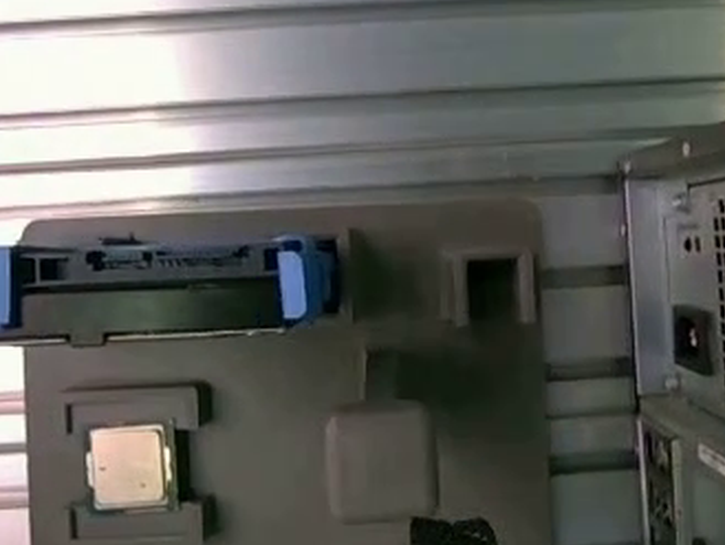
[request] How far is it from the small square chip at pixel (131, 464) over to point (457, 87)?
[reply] 8.1 in
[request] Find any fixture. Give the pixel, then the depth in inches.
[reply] (424, 336), 14.4 in
